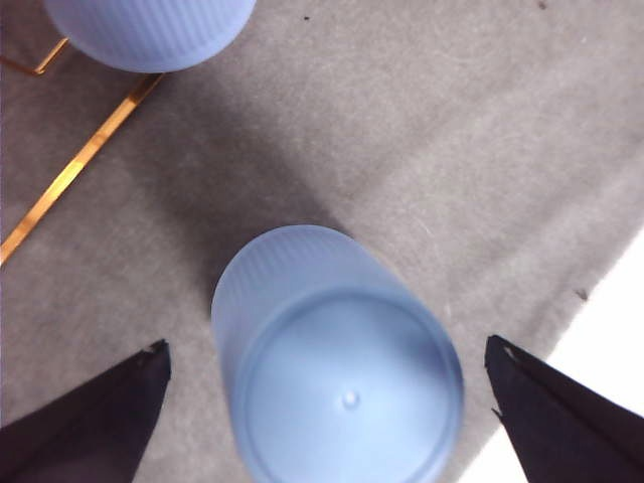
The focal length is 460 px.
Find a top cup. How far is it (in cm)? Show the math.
Pixel: (135, 35)
Edges: (66, 36), (234, 36)
Apparent size = 234 - 66 = 168 px
Real size ≈ 6.1 cm
Distance = focal length × real size / apparent size = 460 × 6.1 / 168 = 16.7 cm
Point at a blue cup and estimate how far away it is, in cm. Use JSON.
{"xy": [340, 369], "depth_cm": 10.0}
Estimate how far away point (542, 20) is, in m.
0.25
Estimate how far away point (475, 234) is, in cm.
24.9
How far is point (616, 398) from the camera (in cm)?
26.5
